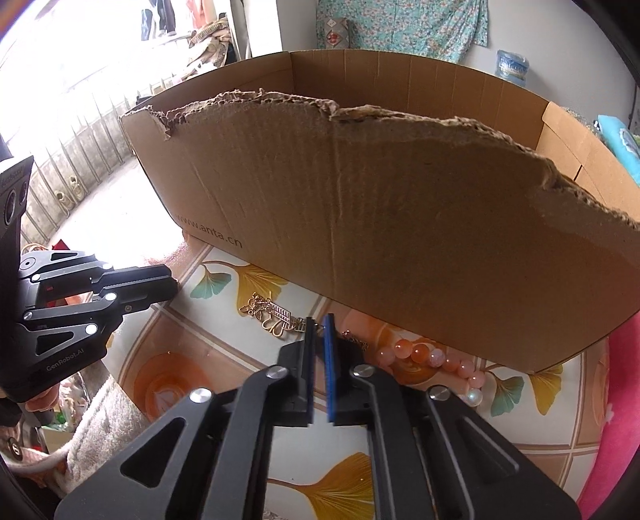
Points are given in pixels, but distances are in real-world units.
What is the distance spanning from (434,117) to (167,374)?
1.079 ft

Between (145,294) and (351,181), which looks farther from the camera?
(145,294)

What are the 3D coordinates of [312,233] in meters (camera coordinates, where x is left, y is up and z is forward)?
(0.002, 0.013, 0.104)

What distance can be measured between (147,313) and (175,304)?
0.026 metres

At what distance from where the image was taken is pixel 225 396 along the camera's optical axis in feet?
0.224

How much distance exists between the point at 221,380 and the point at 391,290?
0.103m

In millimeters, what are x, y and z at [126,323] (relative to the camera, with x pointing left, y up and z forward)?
(146, -45, 144)

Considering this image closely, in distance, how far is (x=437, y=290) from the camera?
91mm

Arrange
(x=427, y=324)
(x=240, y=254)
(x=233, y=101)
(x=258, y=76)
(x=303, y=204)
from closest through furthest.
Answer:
(x=233, y=101), (x=303, y=204), (x=427, y=324), (x=240, y=254), (x=258, y=76)

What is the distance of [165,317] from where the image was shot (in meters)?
0.146

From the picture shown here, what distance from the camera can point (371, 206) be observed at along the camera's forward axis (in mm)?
77

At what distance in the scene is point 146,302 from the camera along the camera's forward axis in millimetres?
126

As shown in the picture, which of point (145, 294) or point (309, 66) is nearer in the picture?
point (145, 294)

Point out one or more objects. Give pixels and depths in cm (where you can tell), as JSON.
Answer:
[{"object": "gold chain", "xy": [276, 315]}, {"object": "cardboard box", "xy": [400, 223], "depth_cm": 7.7}]

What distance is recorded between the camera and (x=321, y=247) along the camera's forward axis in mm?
109

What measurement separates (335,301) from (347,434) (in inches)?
2.99

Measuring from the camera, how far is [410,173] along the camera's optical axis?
6.0cm

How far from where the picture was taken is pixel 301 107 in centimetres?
5.9
